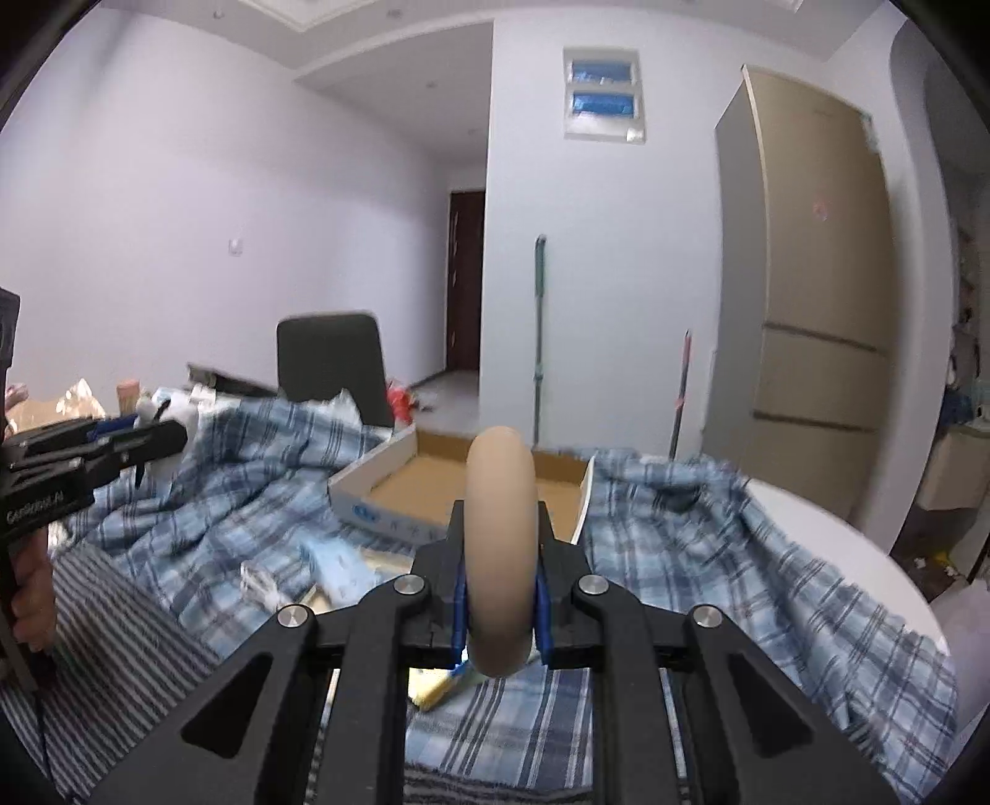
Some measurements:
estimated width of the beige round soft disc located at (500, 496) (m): 0.016
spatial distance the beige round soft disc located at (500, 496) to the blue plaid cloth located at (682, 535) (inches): 13.5
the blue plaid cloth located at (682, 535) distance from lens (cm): 34.7
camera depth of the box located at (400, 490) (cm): 42.7
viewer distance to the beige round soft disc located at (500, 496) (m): 0.085
